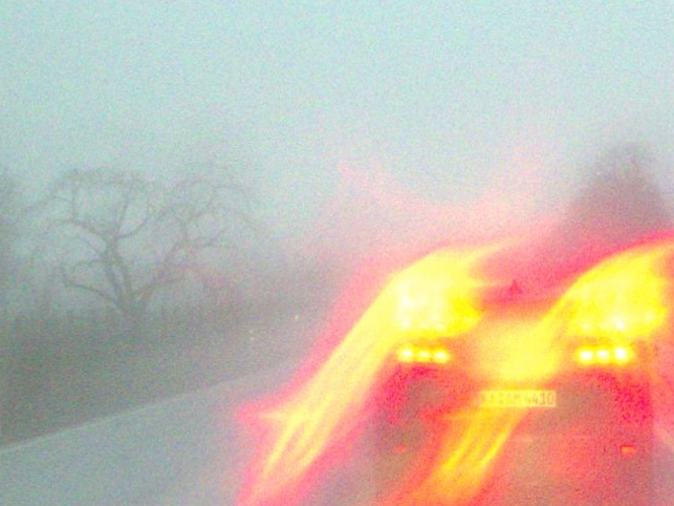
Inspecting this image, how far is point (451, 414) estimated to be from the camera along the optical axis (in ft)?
70.1

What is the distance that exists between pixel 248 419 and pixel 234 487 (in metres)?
0.41

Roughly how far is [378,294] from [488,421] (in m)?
0.99

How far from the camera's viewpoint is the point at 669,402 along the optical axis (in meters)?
21.3

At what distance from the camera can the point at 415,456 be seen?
839 inches

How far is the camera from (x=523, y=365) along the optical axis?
2121 centimetres

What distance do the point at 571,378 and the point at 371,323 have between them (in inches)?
48.9

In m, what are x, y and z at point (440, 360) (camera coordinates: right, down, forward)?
(0.62, 0.63, 21.38)

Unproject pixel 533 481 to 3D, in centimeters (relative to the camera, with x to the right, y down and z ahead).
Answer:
(116, 134, 2124)

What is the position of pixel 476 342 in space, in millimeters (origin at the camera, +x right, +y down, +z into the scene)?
(823, 529, 21300)

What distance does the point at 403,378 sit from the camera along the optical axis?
21433 mm

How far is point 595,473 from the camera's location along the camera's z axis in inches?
838

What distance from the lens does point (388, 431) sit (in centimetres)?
2134

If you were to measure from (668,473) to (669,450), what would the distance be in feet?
0.45

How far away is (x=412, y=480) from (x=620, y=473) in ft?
4.06

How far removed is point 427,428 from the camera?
21362 millimetres

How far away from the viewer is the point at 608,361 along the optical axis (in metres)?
21.3
